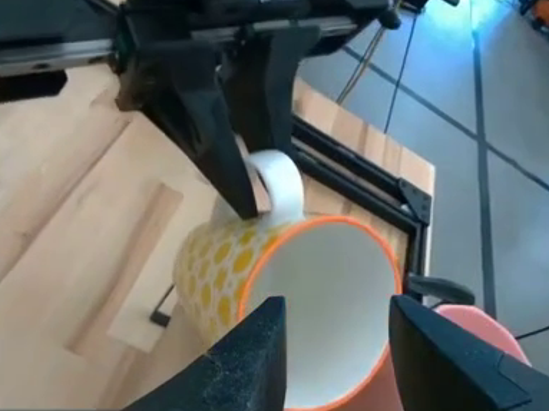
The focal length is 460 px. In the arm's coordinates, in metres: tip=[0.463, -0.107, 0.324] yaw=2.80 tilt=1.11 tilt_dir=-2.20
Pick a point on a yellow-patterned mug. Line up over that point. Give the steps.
Yellow-patterned mug: pixel (317, 259)
Where the gripper would land: below the image
Gap right in the image: about 0.039 m
Gap up in the image: about 0.073 m
Image right, in the arm's axes = (cos(yaw), sin(yaw)) = (cos(2.80), sin(2.80)) = (-0.942, 0.335)
Image up, in the arm's axes = (-sin(yaw), cos(yaw)) = (-0.335, -0.942)
Move = gap right * image right + gap up * image up = 0.039 * (-0.942, 0.335) + 0.073 * (-0.335, -0.942) = (-0.061, -0.056) m
Target = tip + move = (0.463, -0.107) + (-0.061, -0.056) = (0.402, -0.163) m
Length of the move = sqrt((-0.061)^2 + (-0.056)^2) = 0.083 m
Lined up before the move (within 0.02 m)? 0.083 >= 0.02, so no
